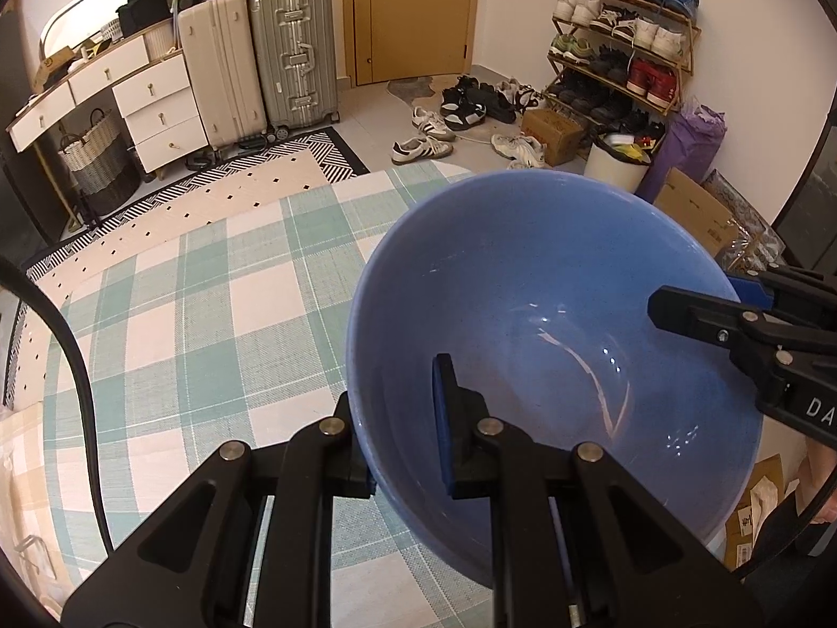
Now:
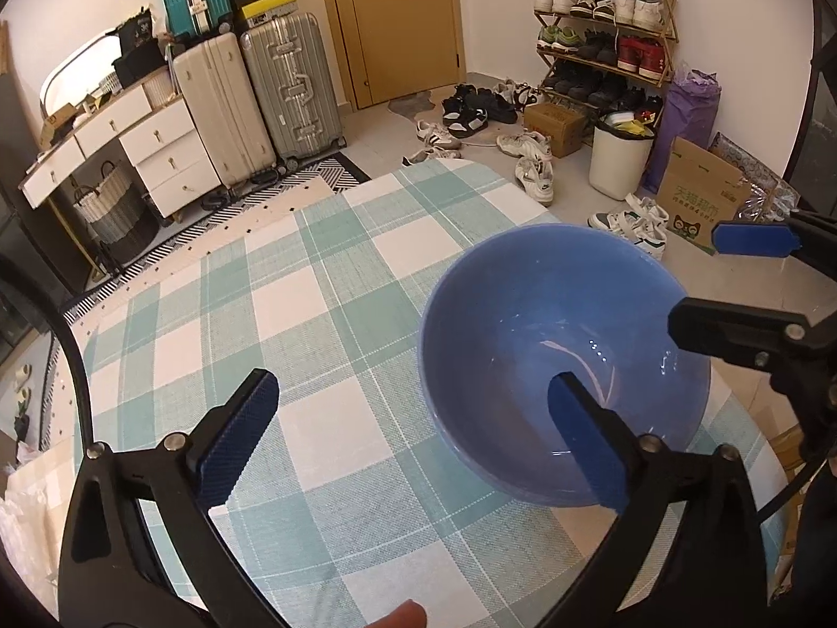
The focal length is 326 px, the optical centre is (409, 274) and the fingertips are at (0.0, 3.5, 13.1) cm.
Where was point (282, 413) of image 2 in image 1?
[253, 415]
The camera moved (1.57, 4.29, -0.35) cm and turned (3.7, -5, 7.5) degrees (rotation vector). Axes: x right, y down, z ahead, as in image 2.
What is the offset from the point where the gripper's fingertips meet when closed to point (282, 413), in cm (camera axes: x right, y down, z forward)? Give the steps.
Match in image 1: (253, 415)
Lens distortion: too large to triangulate
Estimated depth: about 30.8 cm
Right of the camera: about -13.7 cm
Down from the camera: about 14.9 cm
Offset = (right, down, depth) - fingertips = (-13.7, 14.9, 30.8) - (0.0, 3.5, 13.1) = (-13.7, 11.4, 17.7) cm
If I closed now, would that point be between the fingertips? no
